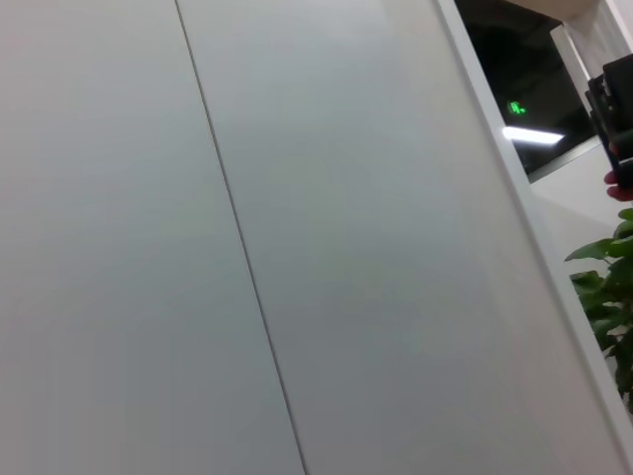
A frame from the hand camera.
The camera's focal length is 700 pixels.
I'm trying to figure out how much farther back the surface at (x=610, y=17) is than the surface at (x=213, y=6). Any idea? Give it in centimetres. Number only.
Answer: 82.5
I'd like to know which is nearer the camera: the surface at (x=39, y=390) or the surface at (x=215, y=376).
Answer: surface at (x=39, y=390)
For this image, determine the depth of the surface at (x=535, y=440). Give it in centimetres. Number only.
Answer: 83.5
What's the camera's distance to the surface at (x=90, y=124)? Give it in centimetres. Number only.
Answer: 58.7
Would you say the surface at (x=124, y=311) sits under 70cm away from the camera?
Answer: Yes
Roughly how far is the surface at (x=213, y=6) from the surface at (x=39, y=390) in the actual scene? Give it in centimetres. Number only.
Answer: 43.0
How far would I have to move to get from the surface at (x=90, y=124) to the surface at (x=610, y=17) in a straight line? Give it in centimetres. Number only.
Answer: 133.4
